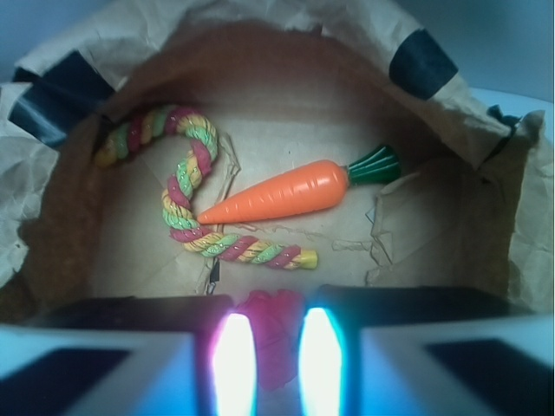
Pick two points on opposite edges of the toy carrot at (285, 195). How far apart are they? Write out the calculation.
True size ~ 12.7 cm
Edges: (198, 220), (398, 163)
Apparent size = sqrt((398 - 198)**2 + (220 - 163)**2) = 208 px
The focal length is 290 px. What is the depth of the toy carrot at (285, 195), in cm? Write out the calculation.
Depth = focal length * true size / apparent size = 290 * 12.7 / 208 = 17.7 cm
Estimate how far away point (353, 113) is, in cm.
18.0
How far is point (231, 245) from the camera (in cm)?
18.0
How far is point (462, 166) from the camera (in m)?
0.17
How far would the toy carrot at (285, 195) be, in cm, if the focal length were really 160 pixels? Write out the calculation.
Depth = focal length * true size / apparent size = 160 * 12.7 / 208 = 9.8 cm
